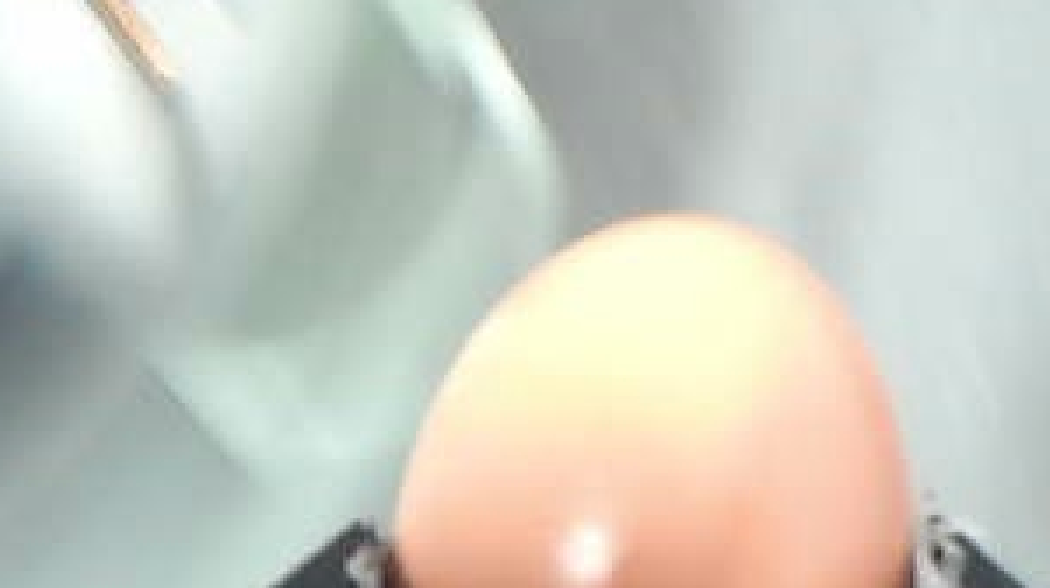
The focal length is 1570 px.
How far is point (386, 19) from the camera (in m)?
0.236
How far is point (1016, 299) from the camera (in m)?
0.339
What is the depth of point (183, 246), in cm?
21.4
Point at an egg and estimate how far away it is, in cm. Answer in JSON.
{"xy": [652, 533], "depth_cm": 10.8}
